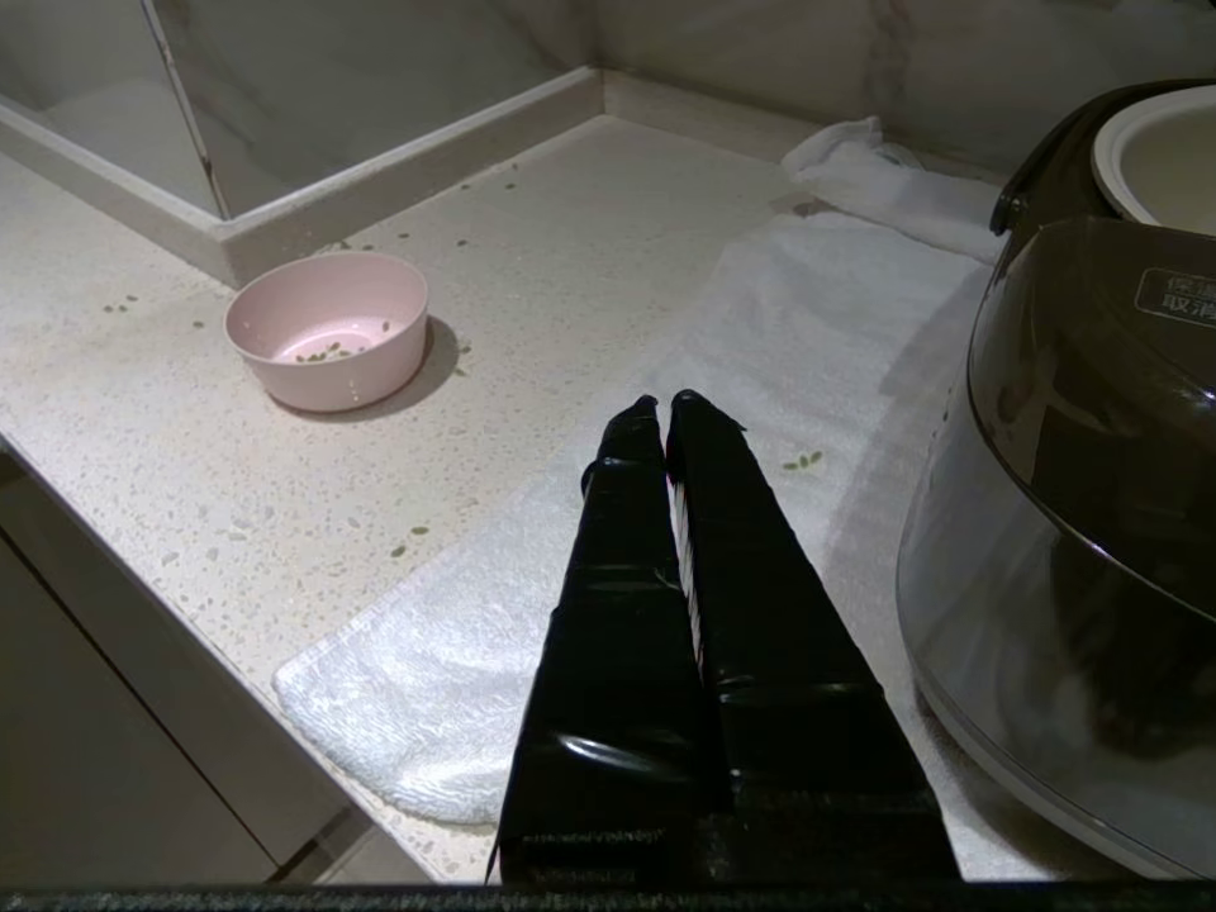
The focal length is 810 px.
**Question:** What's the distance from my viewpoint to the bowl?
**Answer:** ~53.4 centimeters

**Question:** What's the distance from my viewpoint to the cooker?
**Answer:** ~17.8 centimeters

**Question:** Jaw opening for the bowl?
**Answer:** ~11.8 centimeters

